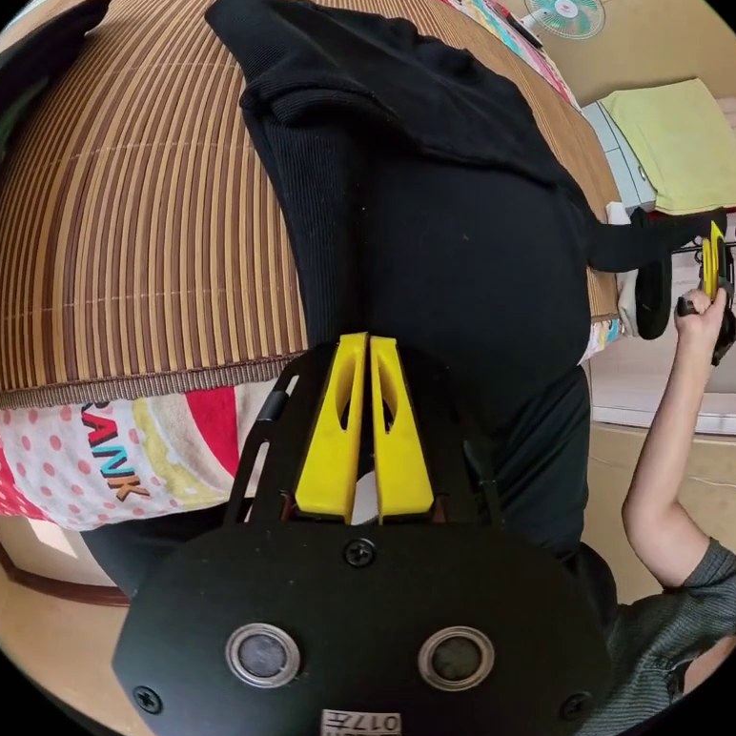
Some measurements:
Operator: Let me know the depth of the surface at (x=604, y=329). Roughly is fine.
Robot: 0.53 m.
Operator: What's the camera's distance to the surface at (x=199, y=410)? Roughly is fine.
Robot: 0.16 m.
Operator: Now find how far the surface at (x=151, y=295) is from the surface at (x=604, y=329). Roughly is fine.
Robot: 0.85 m.
Operator: If you stretched a string from the surface at (x=237, y=398) straight to the surface at (x=236, y=177), how long would it be? Roughly is fine.
Robot: 0.15 m.
Operator: From this vantage point, how far off is the surface at (x=146, y=261)? Roughly is fine.
Robot: 0.13 m.
Operator: What's the depth of the surface at (x=151, y=295) in this frame? Roughly is fine.
Robot: 0.13 m.
Operator: Along the viewing direction, how far away is the surface at (x=287, y=348)? Roughly is fine.
Robot: 0.18 m.
